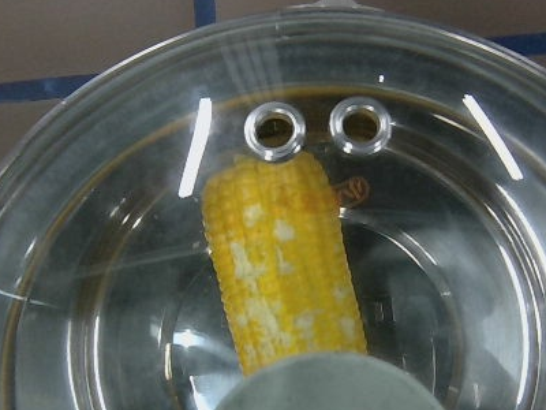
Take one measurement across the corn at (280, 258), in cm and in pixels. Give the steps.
Actual span ≈ 4.8 cm
Edge pixels: (215, 271), (343, 246)
Span in pixels = √((343 − 215)² + (271 − 246)²) = 130 px
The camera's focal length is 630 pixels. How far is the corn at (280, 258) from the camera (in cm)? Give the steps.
Depth = focal length × actual span / span in pixels = 630 × 4.8 / 130 = 23.3 cm
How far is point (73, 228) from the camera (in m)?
0.212
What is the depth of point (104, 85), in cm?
18.1
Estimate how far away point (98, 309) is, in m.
0.258
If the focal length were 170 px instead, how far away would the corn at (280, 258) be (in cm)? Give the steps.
Depth = focal length × actual span / span in pixels = 170 × 4.8 / 130 = 6.3 cm
